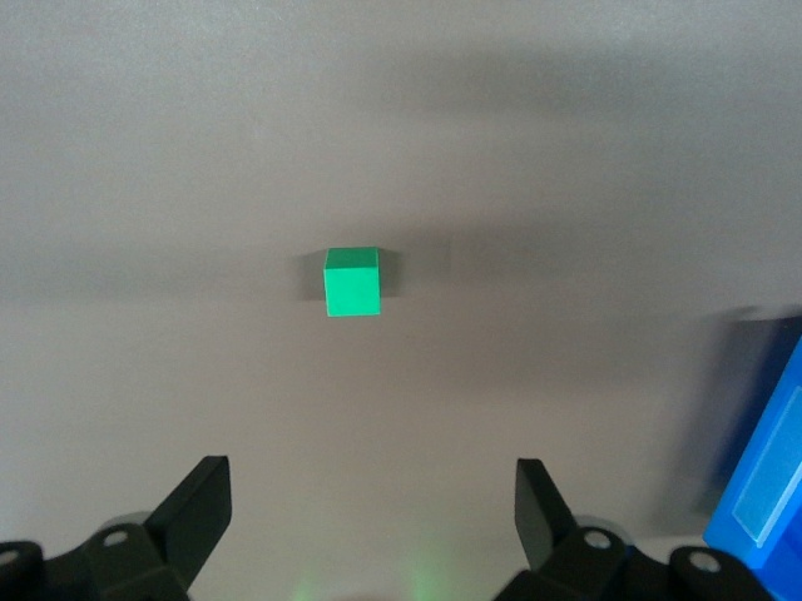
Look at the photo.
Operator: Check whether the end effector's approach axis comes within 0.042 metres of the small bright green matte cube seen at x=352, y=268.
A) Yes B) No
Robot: B
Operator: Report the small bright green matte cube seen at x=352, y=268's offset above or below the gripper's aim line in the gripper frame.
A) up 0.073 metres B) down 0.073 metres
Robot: A
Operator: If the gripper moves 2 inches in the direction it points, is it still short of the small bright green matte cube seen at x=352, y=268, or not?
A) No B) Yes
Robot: B
